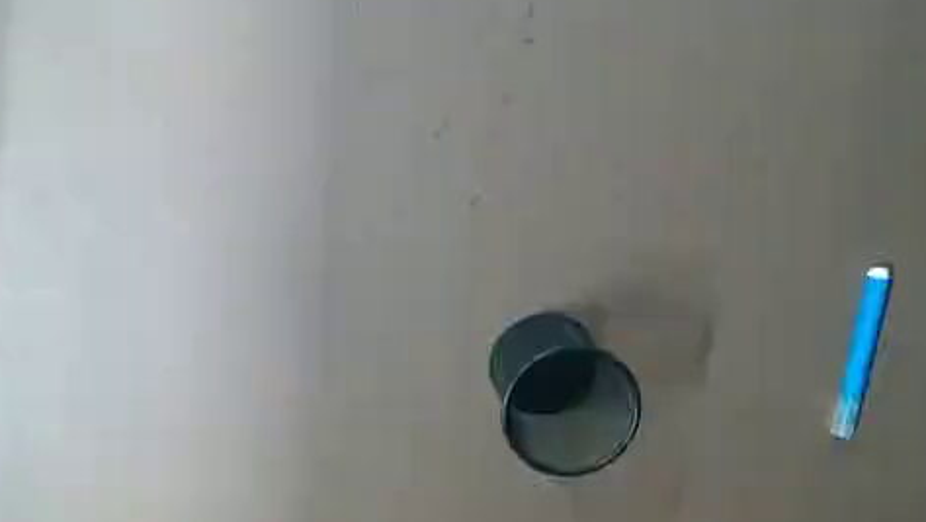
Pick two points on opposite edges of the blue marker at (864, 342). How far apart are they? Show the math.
Real span ≈ 14.1 cm
Edges: (841, 439), (883, 264)
Span in the image = √((883 − 841)² + (439 − 264)²) = 180 px
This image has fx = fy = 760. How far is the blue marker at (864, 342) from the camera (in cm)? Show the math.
Depth = focal length × real span / span in the image = 760 × 14.1 / 180 = 59.5 cm
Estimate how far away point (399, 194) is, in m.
0.547
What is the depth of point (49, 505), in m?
0.600
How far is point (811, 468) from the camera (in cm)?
60.1
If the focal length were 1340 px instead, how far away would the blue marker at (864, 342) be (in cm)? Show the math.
Depth = focal length × real span / span in the image = 1340 × 14.1 / 180 = 105.0 cm
